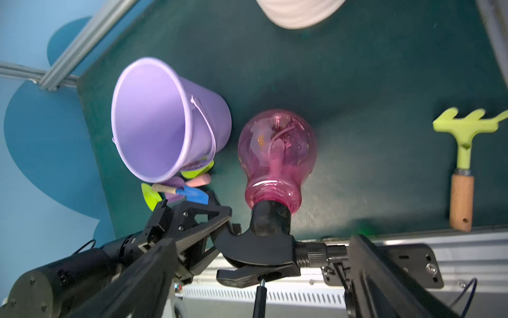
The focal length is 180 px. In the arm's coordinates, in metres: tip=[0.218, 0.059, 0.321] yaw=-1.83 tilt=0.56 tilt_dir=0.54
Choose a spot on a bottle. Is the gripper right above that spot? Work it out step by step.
Bottle: at (279, 180)
Where the gripper would land: (316, 163)
Error right in the picture ≈ -0.027 m
Error up in the picture ≈ 0.003 m
Picture right, in the arm's axes = (cos(yaw), sin(yaw)) = (cos(-1.83), sin(-1.83)) = (-0.256, -0.967)
Picture up, in the arm's axes = (-sin(yaw), cos(yaw)) = (0.967, -0.256)
Move = error right × picture right + error up × picture up = -0.027 × (-0.256, -0.967) + 0.003 × (0.967, -0.256) = (0.010, 0.025) m
Target = tip + move = (0.218, 0.059) + (0.010, 0.025) = (0.228, 0.084) m
Length of the move = √(0.010² + 0.025²) = 0.027 m
Lined up (within 0.02 m)? 0.027 ≥ 0.02, so no
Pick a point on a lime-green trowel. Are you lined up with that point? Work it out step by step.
Lime-green trowel: at (463, 206)
Where the gripper would land: (316, 163)
Error right in the picture ≈ 0.221 m
Error up in the picture ≈ -0.045 m
Picture right, in the arm's axes = (cos(yaw), sin(yaw)) = (cos(-1.83), sin(-1.83)) = (-0.256, -0.967)
Picture up, in the arm's axes = (-sin(yaw), cos(yaw)) = (0.967, -0.256)
Move = error right × picture right + error up × picture up = 0.221 × (-0.256, -0.967) + (-0.045) × (0.967, -0.256) = (-0.100, -0.202) m
Target = tip + move = (0.218, 0.059) + (-0.100, -0.202) = (0.118, -0.143) m
Length of the move = √((-0.100)² + (-0.202)²) = 0.225 m
Lined up (within 0.02 m)? 0.225 ≥ 0.02, so no
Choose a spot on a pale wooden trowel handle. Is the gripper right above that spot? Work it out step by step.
Pale wooden trowel handle: at (463, 182)
Where the gripper would land: (316, 163)
Error right in the picture ≈ 0.219 m
Error up in the picture ≈ -0.011 m
Picture right, in the arm's axes = (cos(yaw), sin(yaw)) = (cos(-1.83), sin(-1.83)) = (-0.256, -0.967)
Picture up, in the arm's axes = (-sin(yaw), cos(yaw)) = (0.967, -0.256)
Move = error right × picture right + error up × picture up = 0.219 × (-0.256, -0.967) + (-0.011) × (0.967, -0.256) = (-0.067, -0.209) m
Target = tip + move = (0.218, 0.059) + (-0.067, -0.209) = (0.151, -0.150) m
Length of the move = √((-0.067)² + (-0.209)²) = 0.219 m
Lined up (within 0.02 m)? 0.219 ≥ 0.02, so no
